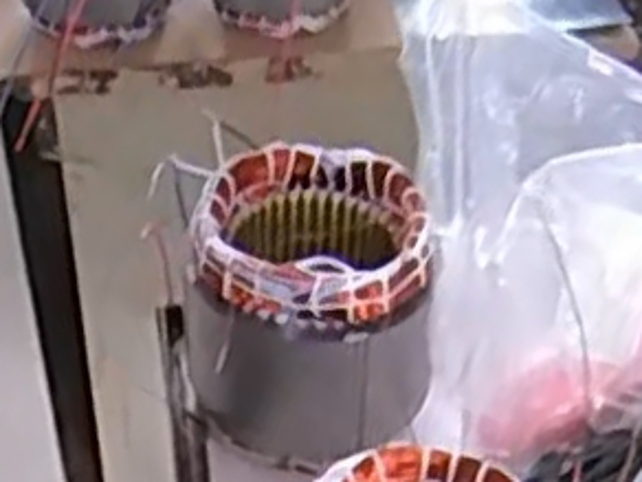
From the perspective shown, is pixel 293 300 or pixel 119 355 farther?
pixel 119 355

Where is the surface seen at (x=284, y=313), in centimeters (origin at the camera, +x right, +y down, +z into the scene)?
(-2.1, 4.2, 80.3)

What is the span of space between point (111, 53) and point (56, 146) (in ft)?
0.410

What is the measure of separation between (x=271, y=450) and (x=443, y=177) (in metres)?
0.205

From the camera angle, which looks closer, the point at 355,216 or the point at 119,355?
the point at 355,216

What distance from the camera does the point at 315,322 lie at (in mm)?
806

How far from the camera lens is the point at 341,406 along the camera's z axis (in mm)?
846

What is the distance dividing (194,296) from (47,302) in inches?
30.69

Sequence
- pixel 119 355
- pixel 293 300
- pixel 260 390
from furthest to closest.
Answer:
pixel 119 355, pixel 260 390, pixel 293 300

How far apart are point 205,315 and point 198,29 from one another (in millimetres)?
597

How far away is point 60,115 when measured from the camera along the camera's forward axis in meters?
1.410

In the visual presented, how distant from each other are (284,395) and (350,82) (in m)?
0.612

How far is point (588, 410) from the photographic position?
35.30 inches

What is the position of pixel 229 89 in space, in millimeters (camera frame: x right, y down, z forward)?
(-93, -155, 1406)

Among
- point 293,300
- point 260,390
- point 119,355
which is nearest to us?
point 293,300

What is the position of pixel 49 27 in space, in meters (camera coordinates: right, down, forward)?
(-0.263, -0.207, 1.323)

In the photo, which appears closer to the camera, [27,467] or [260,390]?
[260,390]

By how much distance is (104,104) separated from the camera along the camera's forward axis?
141.1 centimetres

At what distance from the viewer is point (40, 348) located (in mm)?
1670

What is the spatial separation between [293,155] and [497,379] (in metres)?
0.191

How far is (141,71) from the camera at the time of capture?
1.394m

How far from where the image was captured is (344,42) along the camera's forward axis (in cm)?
142.2

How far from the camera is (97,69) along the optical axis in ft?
4.533
